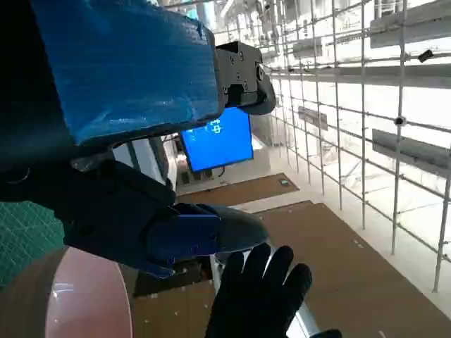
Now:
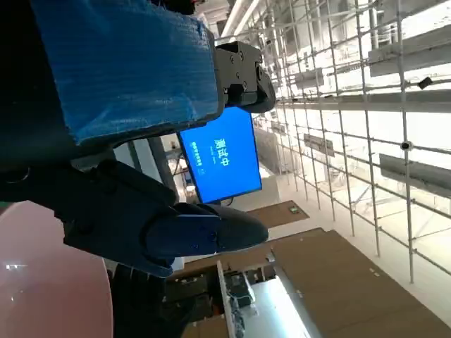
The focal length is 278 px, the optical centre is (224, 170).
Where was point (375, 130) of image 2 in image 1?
[371, 104]
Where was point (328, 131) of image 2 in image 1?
[323, 104]
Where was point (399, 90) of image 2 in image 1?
[398, 63]
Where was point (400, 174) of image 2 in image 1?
[391, 150]
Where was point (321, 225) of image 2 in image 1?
[310, 198]
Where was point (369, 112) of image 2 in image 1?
[366, 85]
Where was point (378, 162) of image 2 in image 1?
[370, 137]
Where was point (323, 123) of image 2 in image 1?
[318, 96]
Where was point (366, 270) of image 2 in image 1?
[351, 243]
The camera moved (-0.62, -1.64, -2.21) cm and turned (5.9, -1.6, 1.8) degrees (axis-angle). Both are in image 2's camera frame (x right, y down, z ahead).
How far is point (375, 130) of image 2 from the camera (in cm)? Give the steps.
Match in image 1: (371, 104)
Lens distortion: small
Corrected for the turn = (371, 104) rotated by (-5.9, 1.6, -1.8) degrees = (376, 128)
Disparity in y = 128 - 130 = -2 px, too small to triangulate
Depth ≈ 312.1 cm
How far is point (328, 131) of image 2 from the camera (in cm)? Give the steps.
Match in image 1: (323, 104)
Lens distortion: small
Corrected for the turn = (323, 104) rotated by (-5.9, 1.6, -1.8) degrees = (328, 130)
Disparity in y = 130 - 131 = -1 px, too small to triangulate
Depth ≈ 391.0 cm
